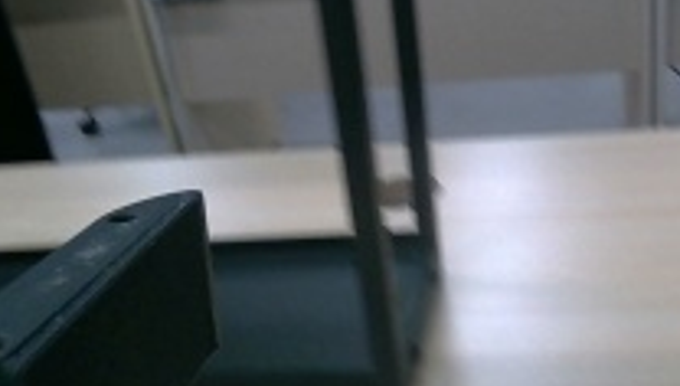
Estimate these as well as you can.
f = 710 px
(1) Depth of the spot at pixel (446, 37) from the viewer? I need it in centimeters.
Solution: The spot at pixel (446, 37) sits about 159.8 cm away.
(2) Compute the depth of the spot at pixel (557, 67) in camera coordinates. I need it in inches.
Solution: It's roughly 61.3 in from the lens.
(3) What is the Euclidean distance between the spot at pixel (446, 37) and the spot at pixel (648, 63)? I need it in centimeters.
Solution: Estimated: 46.0 cm.
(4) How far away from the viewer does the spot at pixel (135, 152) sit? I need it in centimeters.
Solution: Depth: 260.3 cm.
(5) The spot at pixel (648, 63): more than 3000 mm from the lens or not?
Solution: no
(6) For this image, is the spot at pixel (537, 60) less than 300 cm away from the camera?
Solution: yes
